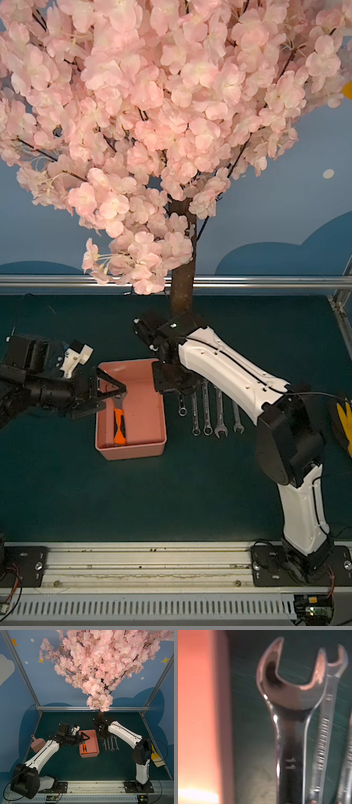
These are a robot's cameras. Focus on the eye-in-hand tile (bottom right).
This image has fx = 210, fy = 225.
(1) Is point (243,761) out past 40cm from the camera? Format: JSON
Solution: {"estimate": false}
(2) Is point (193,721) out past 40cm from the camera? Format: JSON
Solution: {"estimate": false}
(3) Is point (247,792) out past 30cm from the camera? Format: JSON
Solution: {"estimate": false}
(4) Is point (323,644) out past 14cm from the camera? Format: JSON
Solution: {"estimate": true}
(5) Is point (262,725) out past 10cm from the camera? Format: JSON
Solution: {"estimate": true}
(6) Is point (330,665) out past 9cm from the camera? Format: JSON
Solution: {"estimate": true}
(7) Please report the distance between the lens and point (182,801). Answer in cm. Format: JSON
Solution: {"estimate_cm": 21.0}
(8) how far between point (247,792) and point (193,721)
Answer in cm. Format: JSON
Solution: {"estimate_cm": 8.4}
